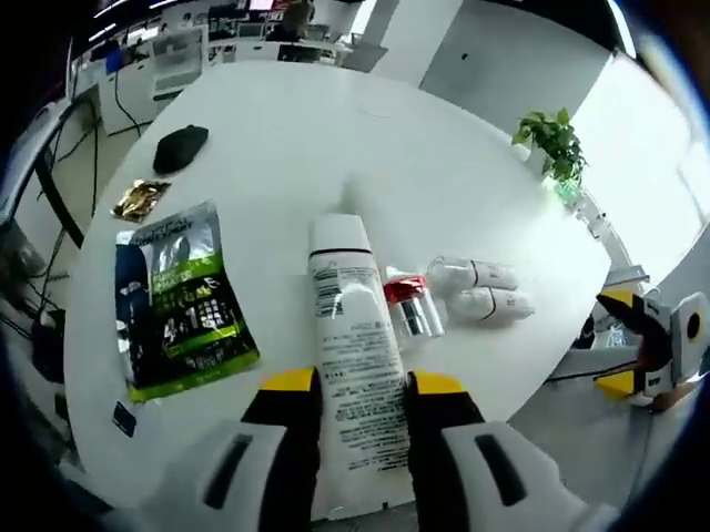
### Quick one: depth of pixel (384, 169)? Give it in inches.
12.5 in.

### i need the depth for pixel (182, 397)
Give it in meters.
0.108 m.

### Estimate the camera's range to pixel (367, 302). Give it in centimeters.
12.1 cm.

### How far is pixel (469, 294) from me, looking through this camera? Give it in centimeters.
20.7 cm.

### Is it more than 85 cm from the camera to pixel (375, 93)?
No.

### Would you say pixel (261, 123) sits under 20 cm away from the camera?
No.

